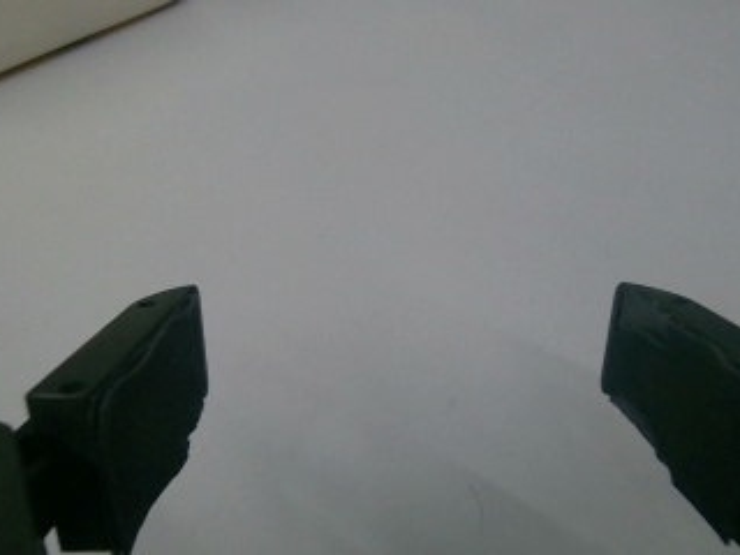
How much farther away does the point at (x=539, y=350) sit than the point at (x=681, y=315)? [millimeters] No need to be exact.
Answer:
Looks like 72 mm.
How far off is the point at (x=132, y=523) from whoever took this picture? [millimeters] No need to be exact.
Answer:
I'd estimate 67 mm.
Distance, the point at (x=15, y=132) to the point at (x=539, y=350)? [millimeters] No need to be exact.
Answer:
roughly 288 mm
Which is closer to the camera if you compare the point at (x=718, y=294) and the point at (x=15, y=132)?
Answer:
Looks like the point at (x=718, y=294).
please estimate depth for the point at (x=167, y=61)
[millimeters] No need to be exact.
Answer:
Roughly 320 mm.
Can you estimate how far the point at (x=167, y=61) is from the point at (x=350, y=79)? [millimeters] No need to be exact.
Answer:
My estimate is 127 mm.
